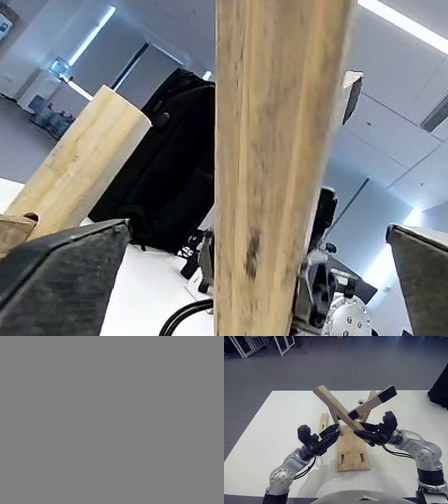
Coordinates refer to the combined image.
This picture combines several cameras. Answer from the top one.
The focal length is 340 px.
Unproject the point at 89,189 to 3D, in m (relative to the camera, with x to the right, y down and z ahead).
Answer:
(-0.083, 0.014, 0.226)

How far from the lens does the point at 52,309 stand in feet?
0.216

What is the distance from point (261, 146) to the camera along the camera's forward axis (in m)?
0.117

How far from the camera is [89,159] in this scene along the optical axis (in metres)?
0.228

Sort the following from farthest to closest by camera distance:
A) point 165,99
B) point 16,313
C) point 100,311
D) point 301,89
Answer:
point 165,99, point 301,89, point 100,311, point 16,313

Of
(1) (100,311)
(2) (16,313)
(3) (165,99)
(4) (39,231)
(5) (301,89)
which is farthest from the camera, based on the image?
(3) (165,99)

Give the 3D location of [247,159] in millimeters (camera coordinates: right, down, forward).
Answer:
(8, -3, 120)

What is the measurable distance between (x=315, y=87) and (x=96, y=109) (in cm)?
17.3

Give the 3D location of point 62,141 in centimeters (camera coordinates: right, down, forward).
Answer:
(-10.1, -1.5, 23.7)

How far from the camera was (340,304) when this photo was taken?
0.285 meters

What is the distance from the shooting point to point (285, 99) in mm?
110

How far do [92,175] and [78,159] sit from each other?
0.54 inches

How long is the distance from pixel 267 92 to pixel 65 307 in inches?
3.16

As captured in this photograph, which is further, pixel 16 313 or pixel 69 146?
pixel 69 146

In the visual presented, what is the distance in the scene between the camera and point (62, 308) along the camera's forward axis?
0.069 m

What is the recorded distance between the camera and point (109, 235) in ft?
0.291

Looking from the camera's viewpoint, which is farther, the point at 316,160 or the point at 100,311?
the point at 316,160

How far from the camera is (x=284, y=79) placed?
109mm

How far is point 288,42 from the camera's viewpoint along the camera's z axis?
106 mm

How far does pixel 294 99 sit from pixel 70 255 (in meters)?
0.076
